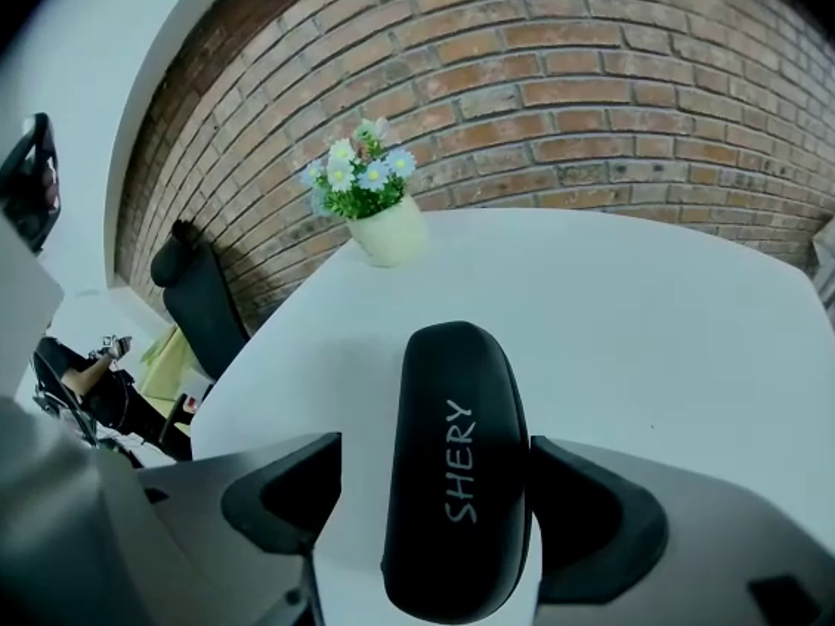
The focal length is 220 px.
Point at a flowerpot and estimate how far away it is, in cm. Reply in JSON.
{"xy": [392, 236], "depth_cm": 29.1}
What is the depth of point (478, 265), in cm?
26.1
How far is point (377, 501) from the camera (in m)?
0.140
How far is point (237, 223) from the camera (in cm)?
56.8
